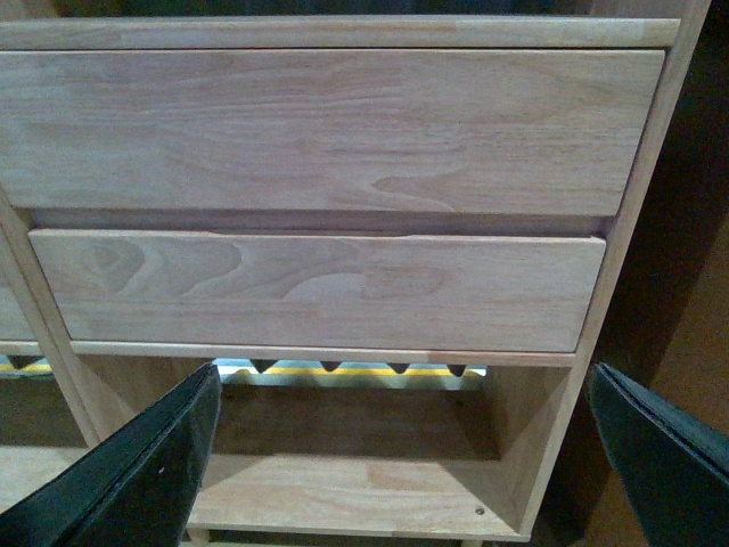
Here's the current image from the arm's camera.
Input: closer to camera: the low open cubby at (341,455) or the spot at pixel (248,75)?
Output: spot at pixel (248,75)
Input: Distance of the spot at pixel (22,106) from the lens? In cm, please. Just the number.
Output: 36.4
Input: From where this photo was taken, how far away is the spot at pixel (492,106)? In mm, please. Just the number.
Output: 349
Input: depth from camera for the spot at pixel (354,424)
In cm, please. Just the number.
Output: 83.3
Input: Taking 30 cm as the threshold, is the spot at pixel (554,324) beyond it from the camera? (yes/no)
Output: yes
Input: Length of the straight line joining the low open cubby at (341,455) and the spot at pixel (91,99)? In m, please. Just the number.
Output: 0.635
